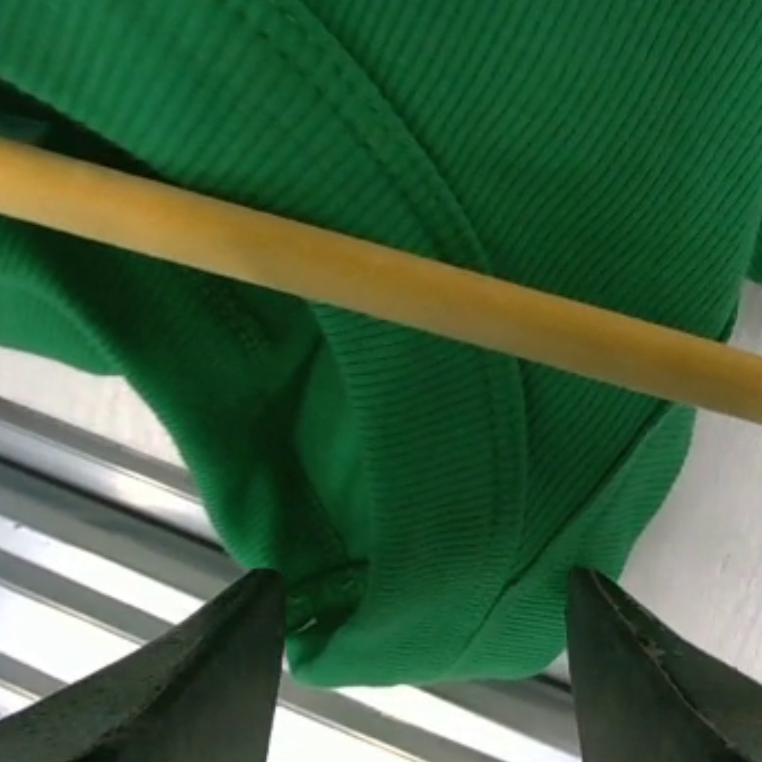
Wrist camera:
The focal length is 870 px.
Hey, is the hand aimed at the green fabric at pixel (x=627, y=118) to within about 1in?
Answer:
No.
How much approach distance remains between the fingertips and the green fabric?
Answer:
0.5in.
